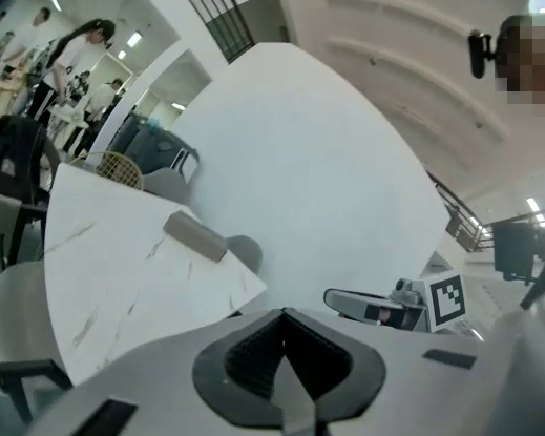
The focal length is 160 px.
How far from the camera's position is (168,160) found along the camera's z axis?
1.29 m

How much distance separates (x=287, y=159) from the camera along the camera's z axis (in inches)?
59.53

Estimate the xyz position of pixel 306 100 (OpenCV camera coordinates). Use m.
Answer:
(0.377, -1.374, 1.610)

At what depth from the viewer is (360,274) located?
3.696ft

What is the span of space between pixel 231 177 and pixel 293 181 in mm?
669

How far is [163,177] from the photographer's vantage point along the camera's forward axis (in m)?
1.23

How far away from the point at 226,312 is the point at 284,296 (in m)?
0.99

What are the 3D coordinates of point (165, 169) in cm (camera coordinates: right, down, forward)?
(-94.1, -43.8, 123.7)

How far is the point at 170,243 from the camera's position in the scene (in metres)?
0.48

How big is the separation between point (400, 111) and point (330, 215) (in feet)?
18.35

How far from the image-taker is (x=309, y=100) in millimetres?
1597

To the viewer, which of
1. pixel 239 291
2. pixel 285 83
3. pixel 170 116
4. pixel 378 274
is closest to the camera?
pixel 239 291

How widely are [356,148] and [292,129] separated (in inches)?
26.73

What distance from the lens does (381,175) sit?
1.24m

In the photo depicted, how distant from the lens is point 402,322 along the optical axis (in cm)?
13.8

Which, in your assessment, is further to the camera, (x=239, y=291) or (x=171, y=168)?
(x=171, y=168)

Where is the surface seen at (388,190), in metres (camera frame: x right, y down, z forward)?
(1.003, -0.254, 1.197)

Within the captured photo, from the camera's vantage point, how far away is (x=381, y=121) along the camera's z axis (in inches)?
52.37

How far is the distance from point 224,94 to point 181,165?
1.50 meters

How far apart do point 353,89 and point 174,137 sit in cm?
200.3

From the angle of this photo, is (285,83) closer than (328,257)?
No

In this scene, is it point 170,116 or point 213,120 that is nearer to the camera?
point 213,120

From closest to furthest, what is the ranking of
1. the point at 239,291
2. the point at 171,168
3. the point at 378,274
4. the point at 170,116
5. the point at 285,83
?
1. the point at 239,291
2. the point at 378,274
3. the point at 171,168
4. the point at 285,83
5. the point at 170,116
